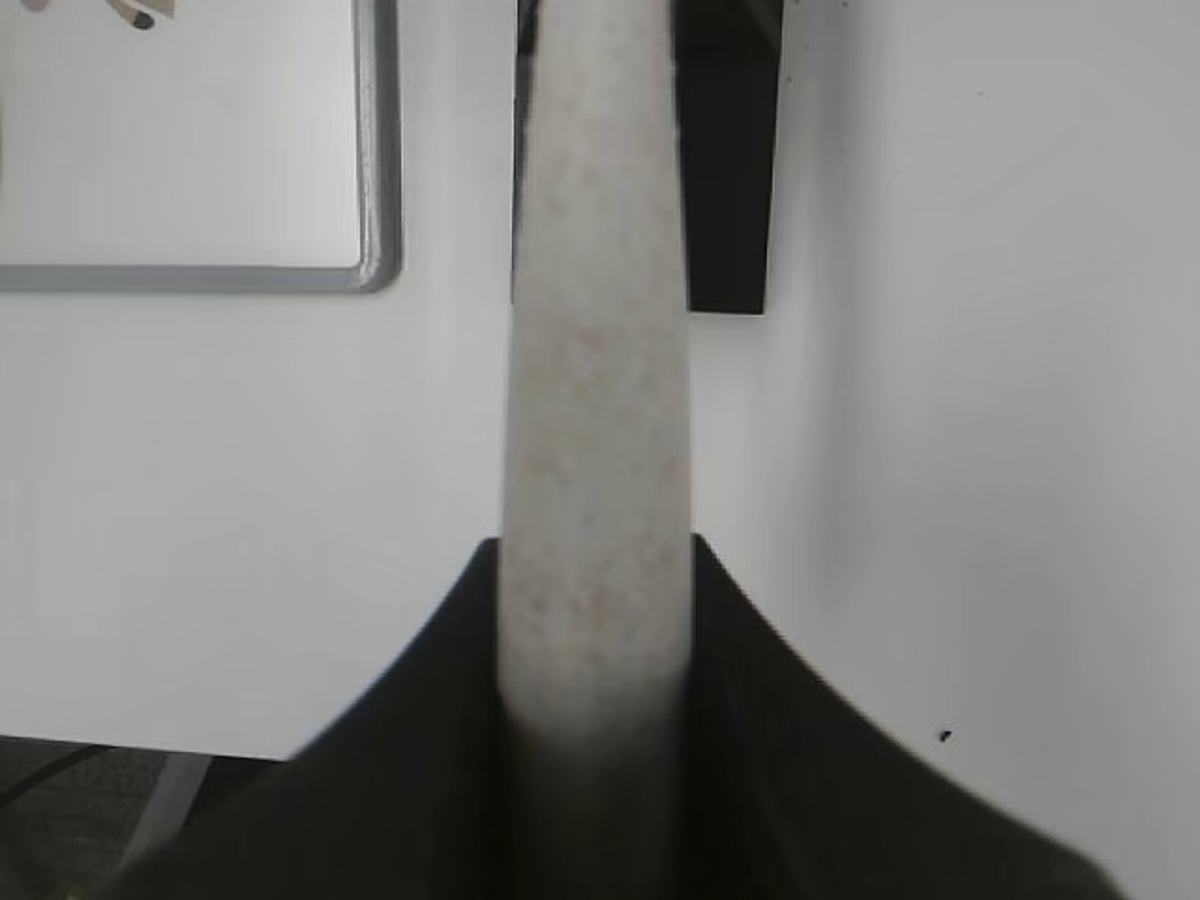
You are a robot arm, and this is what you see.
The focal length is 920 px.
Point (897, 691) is 0 centimetres above the tabletop.
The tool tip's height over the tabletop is 17 centimetres.
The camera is 29 centimetres above the tabletop.
